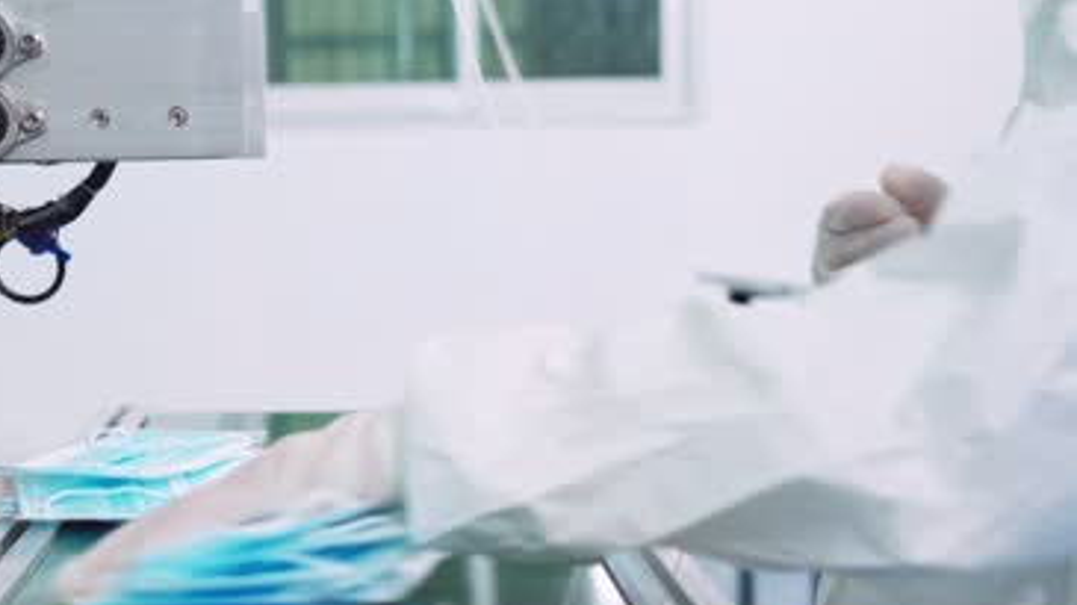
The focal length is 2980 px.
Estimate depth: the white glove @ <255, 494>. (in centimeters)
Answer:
The white glove @ <255, 494> is at a depth of 130.8 cm.
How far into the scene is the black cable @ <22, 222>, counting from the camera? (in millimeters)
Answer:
Along the camera's viewing axis, the black cable @ <22, 222> is 1607 mm out.
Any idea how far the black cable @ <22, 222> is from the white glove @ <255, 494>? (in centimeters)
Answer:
The black cable @ <22, 222> and the white glove @ <255, 494> are 35.6 cm apart.
